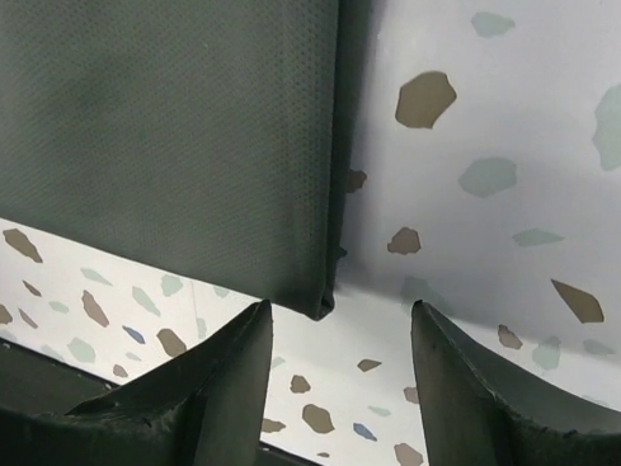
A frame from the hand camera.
Prompt: i need the depth for the point at <520, 187>
No need to be exact.
Response: 12 cm

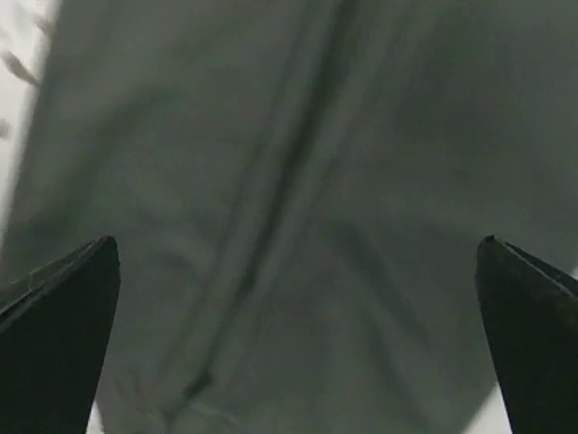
Prompt: i need the depth for the point at <132, 45>
No need to be exact.
Response: 25 cm

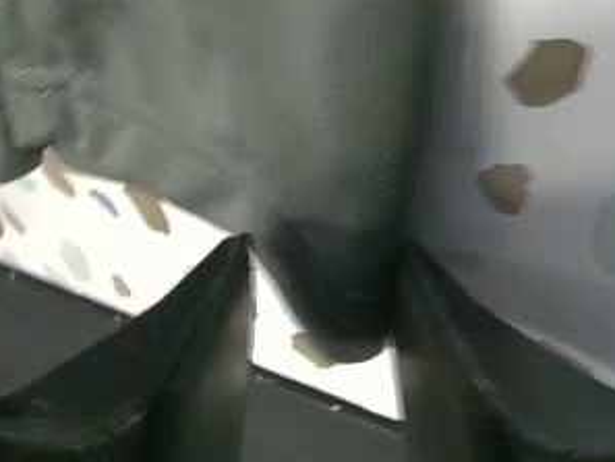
Prompt: i need the depth for the point at <3, 328>
No need to be exact.
Response: 35 cm

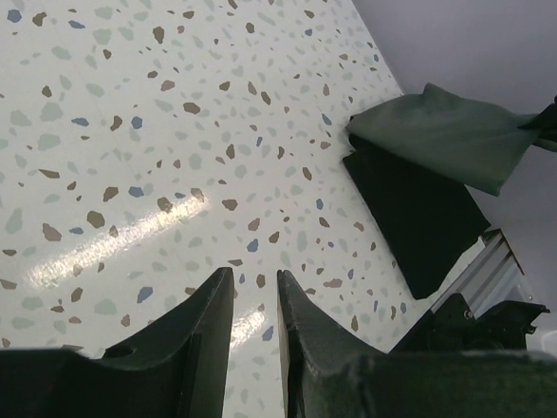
Prompt: i need the depth for the point at <514, 252>
No need to be exact.
Response: 70 cm

